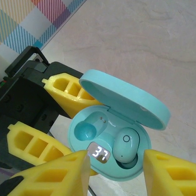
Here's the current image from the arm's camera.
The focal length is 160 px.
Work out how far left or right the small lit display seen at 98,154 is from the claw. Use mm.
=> Left 11 mm.
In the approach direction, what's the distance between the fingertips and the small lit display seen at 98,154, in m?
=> 0.009 m.
